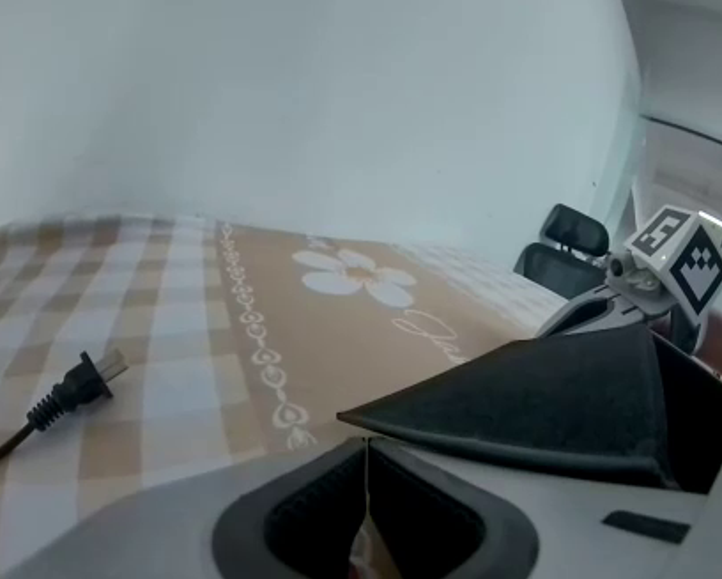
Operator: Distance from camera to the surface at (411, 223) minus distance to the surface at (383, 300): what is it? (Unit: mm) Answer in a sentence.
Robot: Along the optical axis, the surface at (411, 223) is offset behind the surface at (383, 300) by 306 millimeters.
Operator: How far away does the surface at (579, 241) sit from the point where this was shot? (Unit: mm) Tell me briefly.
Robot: The surface at (579, 241) sits 1036 millimeters from the camera.
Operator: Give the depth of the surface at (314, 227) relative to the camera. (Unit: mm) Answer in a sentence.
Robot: From the viewpoint of this photo, the surface at (314, 227) is 481 millimeters away.
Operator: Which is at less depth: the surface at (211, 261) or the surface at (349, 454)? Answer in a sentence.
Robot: Of the surface at (211, 261) and the surface at (349, 454), nearest the camera position is the surface at (349, 454).
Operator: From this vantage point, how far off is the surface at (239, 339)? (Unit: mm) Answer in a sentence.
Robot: The camera sees the surface at (239, 339) at a depth of 182 millimeters.
